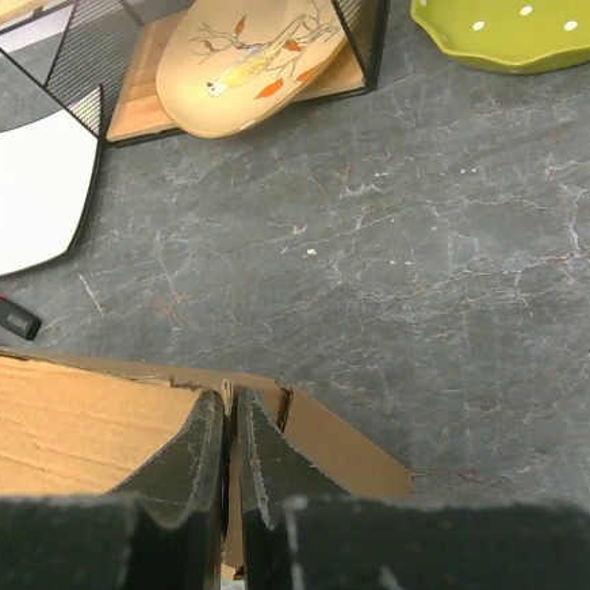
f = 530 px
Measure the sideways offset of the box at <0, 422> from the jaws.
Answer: 0.10 m left.
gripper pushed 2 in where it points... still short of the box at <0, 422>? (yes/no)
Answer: No.
